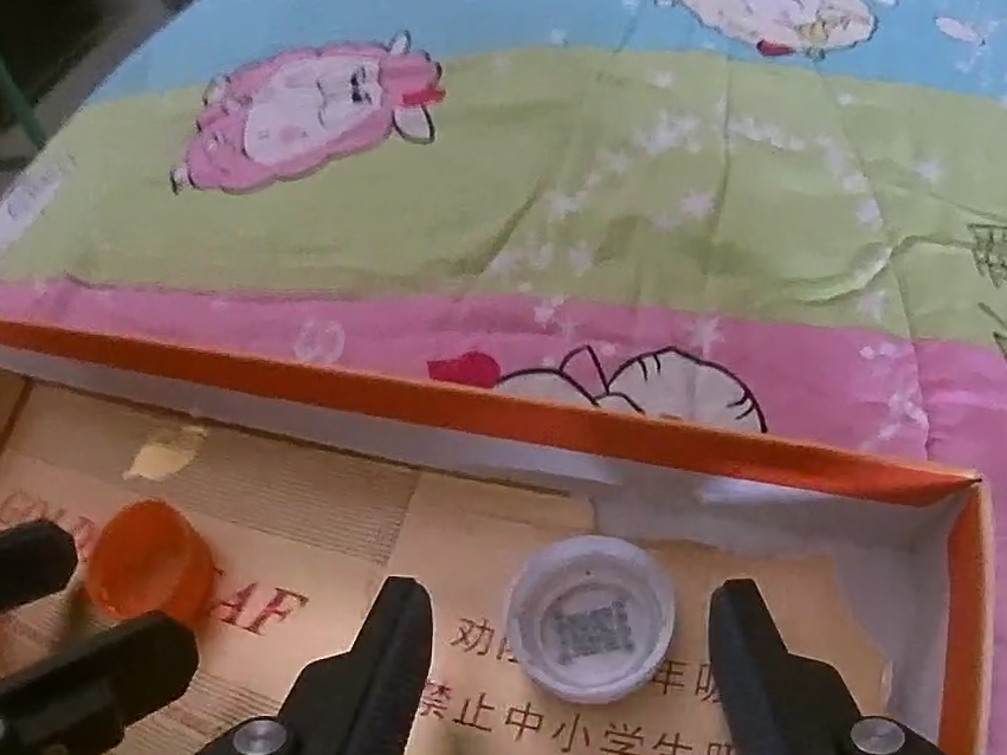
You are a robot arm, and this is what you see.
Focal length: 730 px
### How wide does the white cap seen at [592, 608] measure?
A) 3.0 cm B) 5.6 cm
A)

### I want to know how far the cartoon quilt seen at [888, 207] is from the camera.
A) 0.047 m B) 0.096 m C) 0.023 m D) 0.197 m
D)

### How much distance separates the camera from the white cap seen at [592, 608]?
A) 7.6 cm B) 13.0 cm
B)

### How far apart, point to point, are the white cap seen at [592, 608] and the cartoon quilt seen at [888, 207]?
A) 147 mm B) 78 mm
A)

